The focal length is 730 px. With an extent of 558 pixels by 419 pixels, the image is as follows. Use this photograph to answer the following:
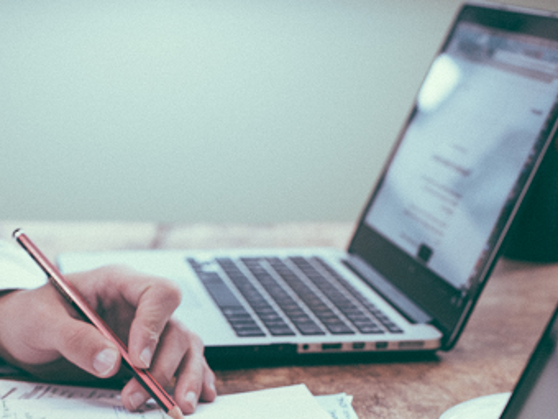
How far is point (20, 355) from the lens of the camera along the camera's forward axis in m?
0.53

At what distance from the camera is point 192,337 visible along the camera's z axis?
52cm

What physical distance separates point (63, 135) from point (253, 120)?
0.52m

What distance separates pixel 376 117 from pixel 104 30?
78 centimetres

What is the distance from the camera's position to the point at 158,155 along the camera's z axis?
6.52ft

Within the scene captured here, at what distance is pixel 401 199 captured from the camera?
81 cm

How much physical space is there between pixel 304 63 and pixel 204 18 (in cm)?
30

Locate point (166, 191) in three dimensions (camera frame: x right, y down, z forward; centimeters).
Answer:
(-31, -5, 203)

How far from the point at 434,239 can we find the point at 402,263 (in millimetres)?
47

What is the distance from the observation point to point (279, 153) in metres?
2.07

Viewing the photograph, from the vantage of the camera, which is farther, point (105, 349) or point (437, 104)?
point (437, 104)

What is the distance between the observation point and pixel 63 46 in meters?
1.85

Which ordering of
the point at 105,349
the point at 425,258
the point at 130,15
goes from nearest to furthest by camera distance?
the point at 105,349 → the point at 425,258 → the point at 130,15

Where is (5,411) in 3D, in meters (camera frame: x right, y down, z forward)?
(-0.18, 0.13, 0.45)

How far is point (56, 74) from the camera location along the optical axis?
186 centimetres

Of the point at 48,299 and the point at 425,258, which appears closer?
the point at 48,299

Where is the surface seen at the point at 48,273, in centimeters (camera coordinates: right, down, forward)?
(-16, 5, 50)

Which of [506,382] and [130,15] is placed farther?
[130,15]

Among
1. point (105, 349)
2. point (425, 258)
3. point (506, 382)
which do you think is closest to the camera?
point (105, 349)

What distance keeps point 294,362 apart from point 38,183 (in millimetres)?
1514

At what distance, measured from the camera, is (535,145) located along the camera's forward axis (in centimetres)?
65

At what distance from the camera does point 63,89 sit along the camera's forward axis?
74.1 inches

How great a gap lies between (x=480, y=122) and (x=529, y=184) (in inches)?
4.3
